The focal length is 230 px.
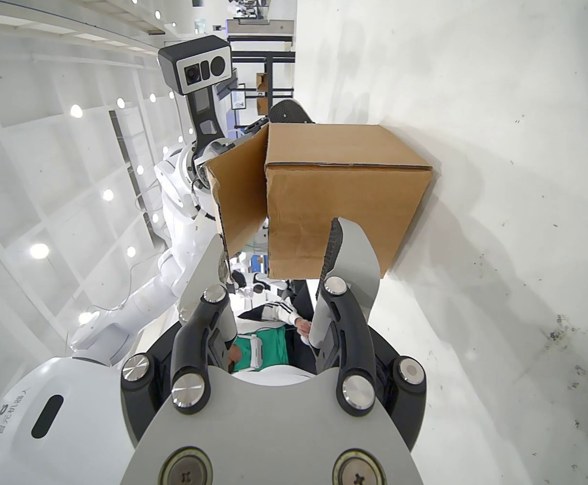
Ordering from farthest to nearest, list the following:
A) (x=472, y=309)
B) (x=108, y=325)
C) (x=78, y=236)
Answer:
1. (x=78, y=236)
2. (x=108, y=325)
3. (x=472, y=309)

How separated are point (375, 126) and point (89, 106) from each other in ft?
16.709

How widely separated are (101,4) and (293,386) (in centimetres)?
566.1

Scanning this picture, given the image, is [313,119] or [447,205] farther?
[313,119]

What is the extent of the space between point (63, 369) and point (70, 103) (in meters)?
4.560

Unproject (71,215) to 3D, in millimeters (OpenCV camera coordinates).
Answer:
(-3307, -389, 3135)

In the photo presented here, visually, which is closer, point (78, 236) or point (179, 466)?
point (179, 466)

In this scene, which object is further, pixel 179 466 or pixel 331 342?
pixel 331 342

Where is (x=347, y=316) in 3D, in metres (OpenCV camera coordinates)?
(0.016, 0.025, 0.078)

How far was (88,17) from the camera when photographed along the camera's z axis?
297.1cm

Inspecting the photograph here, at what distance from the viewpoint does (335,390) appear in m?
0.062

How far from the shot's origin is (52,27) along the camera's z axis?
236.0 cm

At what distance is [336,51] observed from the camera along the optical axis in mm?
233

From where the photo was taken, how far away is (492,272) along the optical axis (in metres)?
0.088

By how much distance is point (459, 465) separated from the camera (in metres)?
0.104

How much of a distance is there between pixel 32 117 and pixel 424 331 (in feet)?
14.877

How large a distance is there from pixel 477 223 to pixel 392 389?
7.2 cm

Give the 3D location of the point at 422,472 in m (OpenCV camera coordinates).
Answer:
(0.077, 0.136, 0.133)

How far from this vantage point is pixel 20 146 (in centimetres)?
242.7

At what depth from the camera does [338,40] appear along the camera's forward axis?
22.5 cm

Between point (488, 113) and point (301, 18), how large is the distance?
0.451 meters

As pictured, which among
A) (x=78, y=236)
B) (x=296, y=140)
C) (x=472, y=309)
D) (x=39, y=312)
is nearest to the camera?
(x=472, y=309)

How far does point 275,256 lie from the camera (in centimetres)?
14.3
